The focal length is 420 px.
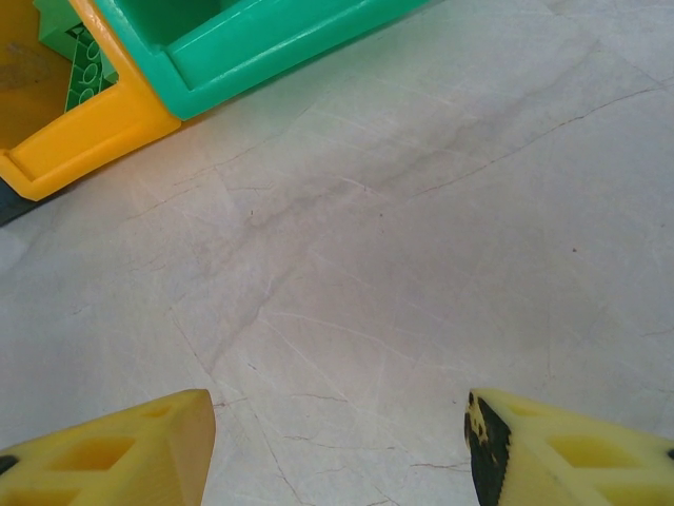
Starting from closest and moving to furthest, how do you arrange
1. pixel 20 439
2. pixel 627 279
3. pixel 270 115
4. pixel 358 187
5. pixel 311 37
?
1. pixel 627 279
2. pixel 311 37
3. pixel 358 187
4. pixel 270 115
5. pixel 20 439

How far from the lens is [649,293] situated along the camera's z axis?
0.12 m

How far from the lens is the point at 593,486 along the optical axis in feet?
0.18

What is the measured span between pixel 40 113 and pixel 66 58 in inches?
1.80

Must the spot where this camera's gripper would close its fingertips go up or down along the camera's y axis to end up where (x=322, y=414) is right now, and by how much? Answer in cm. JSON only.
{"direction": "down", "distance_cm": 2.8}

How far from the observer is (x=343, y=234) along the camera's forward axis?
172 millimetres

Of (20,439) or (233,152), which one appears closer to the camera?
(233,152)

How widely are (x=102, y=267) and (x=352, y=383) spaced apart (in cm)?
17.3

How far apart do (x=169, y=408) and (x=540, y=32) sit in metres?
0.17

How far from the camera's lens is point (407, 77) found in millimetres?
171

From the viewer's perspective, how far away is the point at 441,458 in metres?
0.14

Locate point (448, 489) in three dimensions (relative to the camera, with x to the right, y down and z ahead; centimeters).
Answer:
(3.9, 7.8, 13.6)

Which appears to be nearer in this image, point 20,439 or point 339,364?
point 339,364

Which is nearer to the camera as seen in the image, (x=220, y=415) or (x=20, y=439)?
(x=220, y=415)

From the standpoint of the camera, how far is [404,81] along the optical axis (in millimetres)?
171

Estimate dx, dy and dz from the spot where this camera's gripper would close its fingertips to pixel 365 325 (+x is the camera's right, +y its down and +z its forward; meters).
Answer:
(0.012, -0.008, 0.067)

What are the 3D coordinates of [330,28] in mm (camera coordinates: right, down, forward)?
(-1, -81, 148)

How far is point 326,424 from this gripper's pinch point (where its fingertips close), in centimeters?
7.5

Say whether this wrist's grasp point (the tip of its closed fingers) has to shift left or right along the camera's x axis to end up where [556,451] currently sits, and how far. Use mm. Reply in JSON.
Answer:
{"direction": "right", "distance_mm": 34}

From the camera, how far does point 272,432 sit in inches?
6.74

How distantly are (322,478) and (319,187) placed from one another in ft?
0.39

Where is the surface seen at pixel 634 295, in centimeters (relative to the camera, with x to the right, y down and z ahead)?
(9.0, 1.2, 12.2)

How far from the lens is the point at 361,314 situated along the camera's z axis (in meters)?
0.16

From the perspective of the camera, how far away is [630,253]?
12.4 centimetres

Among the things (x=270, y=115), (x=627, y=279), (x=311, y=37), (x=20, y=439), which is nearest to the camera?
(x=627, y=279)

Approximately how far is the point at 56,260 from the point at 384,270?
22.8cm

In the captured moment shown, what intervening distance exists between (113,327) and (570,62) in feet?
0.81
